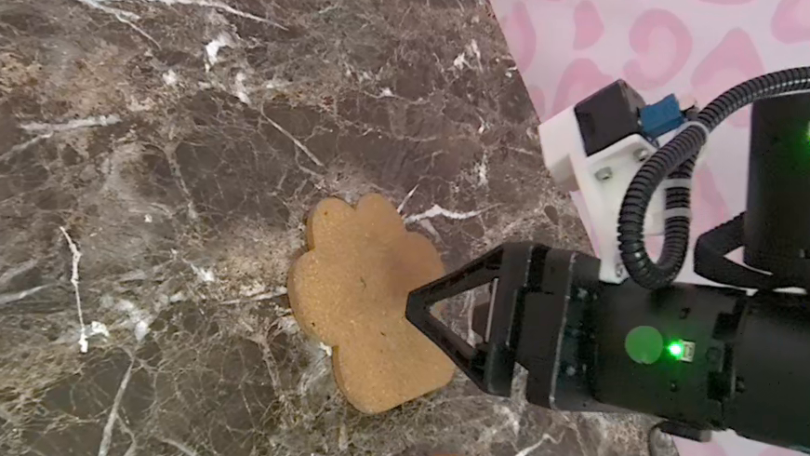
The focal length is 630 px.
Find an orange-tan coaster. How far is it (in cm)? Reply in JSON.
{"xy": [364, 262], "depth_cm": 37.1}
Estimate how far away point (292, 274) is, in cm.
34.3
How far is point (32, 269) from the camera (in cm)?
27.3
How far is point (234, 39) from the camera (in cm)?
37.5
